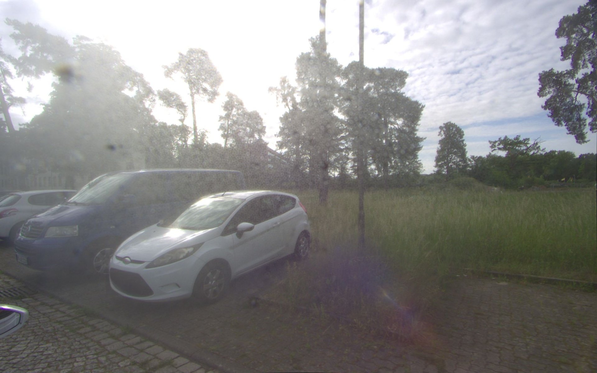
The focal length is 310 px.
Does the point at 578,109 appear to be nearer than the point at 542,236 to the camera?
No

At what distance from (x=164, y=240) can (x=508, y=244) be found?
6.08 m

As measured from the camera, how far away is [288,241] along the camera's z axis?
5.80 m

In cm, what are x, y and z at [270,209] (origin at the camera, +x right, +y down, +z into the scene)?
(-60, 36, 652)

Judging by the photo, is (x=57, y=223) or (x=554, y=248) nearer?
(x=57, y=223)

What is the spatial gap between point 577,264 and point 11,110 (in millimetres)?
49912

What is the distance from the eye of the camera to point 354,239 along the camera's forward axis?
4.98 metres

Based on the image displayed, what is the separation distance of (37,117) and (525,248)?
1301 inches

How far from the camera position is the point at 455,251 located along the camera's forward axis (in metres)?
5.97

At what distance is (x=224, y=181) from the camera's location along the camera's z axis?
796 cm

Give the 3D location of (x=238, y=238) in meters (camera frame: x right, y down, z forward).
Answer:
(-0.91, 0.68, 4.60)

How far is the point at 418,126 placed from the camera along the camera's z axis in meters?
45.7

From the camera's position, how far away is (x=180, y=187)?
21.4 feet

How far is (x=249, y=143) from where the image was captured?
206ft

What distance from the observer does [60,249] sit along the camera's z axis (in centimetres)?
481

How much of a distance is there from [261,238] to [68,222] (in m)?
3.10

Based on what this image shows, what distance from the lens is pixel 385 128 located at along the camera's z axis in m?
54.8

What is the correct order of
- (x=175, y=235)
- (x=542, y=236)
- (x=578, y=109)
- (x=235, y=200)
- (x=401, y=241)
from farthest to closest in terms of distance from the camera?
(x=578, y=109) → (x=542, y=236) → (x=235, y=200) → (x=401, y=241) → (x=175, y=235)

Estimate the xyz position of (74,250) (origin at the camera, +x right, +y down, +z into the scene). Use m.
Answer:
(-3.64, 0.91, 4.95)

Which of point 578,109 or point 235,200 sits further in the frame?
point 578,109

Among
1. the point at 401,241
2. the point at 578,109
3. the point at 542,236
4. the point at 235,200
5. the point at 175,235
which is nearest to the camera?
the point at 175,235

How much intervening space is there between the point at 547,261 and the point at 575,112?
41643 millimetres

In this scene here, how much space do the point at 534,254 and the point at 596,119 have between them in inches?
1666
